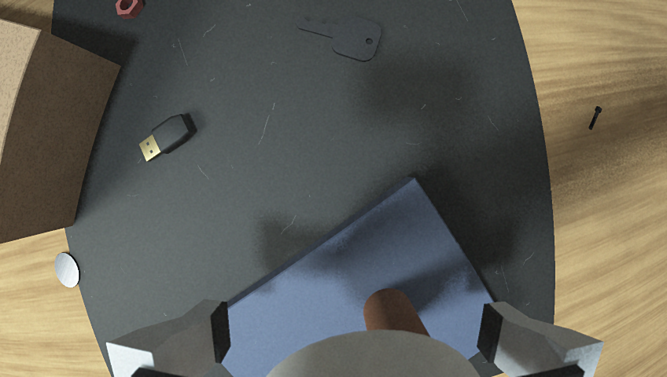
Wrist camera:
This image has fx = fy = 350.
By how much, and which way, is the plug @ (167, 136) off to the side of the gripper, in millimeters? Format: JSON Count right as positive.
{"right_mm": -102}
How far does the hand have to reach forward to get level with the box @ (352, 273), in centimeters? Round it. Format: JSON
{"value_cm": 4}
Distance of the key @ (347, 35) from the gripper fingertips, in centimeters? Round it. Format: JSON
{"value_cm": 15}
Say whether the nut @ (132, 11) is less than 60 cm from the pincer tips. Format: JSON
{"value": true}
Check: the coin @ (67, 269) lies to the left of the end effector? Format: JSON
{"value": true}
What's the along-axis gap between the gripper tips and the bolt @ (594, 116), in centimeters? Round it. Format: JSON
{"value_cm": 7}
